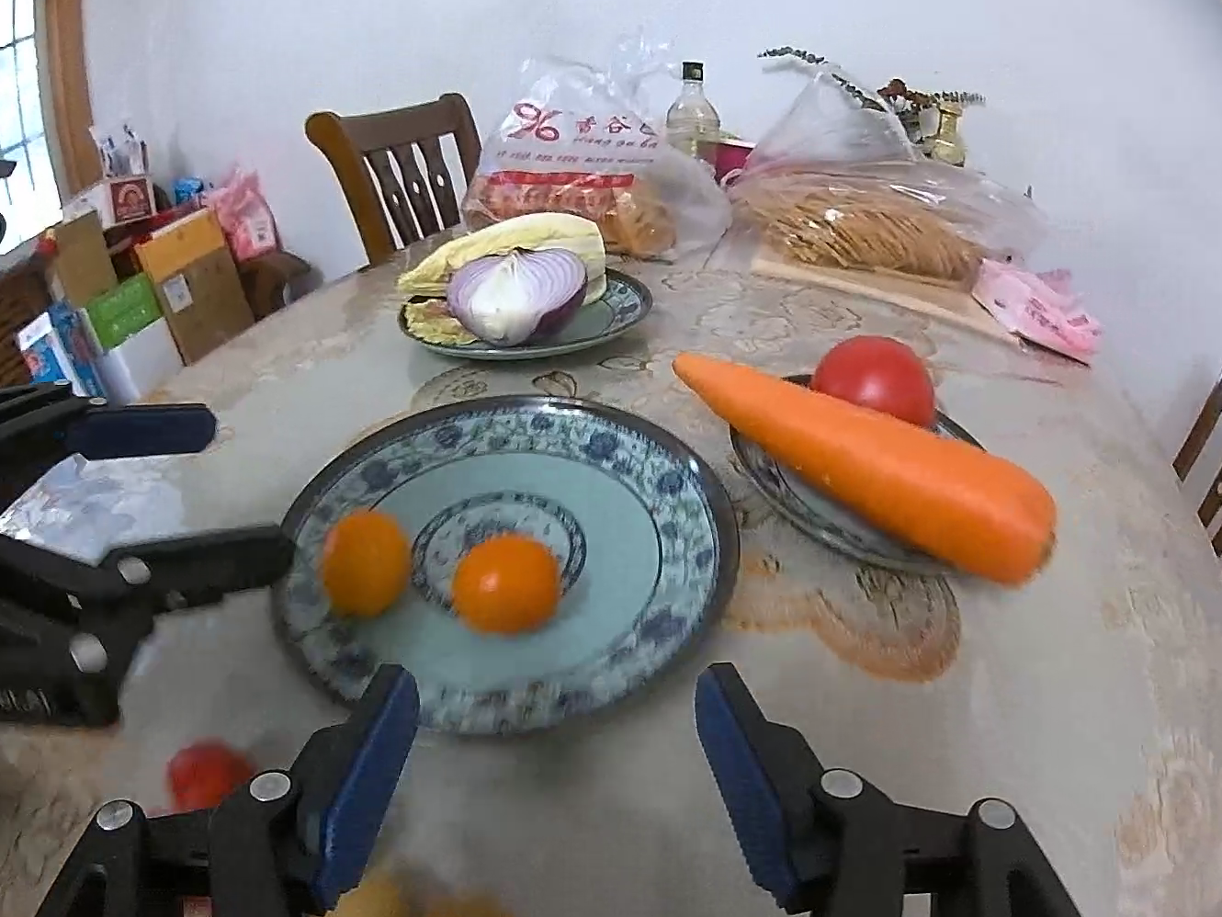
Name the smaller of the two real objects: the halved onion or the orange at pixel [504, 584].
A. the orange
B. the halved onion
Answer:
A
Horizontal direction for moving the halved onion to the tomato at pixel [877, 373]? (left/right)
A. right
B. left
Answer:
A
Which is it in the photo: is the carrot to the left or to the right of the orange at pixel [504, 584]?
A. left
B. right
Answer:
B
